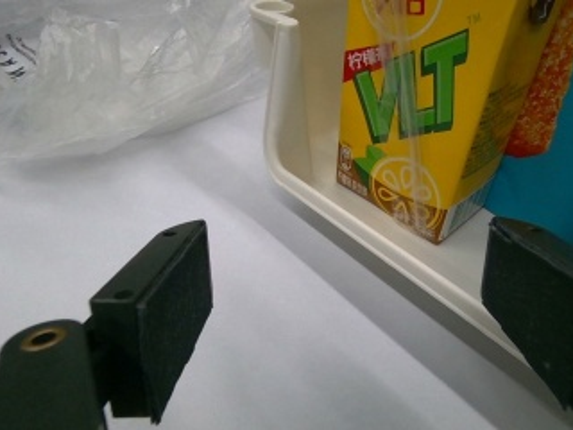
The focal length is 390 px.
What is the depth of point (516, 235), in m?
0.09
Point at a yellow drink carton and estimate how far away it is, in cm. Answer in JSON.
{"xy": [443, 56], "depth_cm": 13.2}
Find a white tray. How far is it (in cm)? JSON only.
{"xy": [298, 68], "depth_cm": 15.8}
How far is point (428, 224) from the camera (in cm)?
16.9
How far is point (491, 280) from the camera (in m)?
0.09
